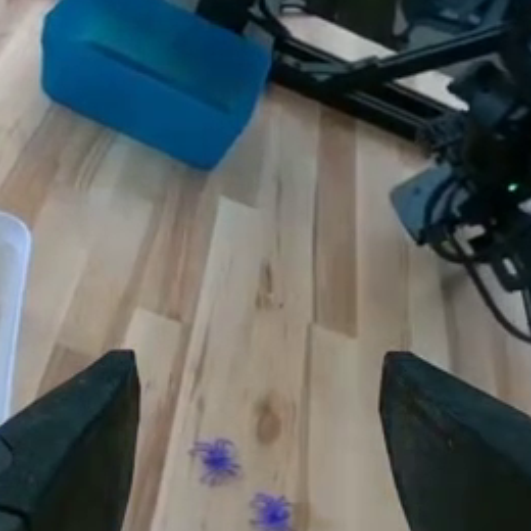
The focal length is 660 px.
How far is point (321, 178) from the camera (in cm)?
64.2
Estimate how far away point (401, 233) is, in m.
0.634
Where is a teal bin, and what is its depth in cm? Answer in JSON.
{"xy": [205, 72], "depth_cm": 63.0}
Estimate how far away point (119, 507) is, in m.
0.093
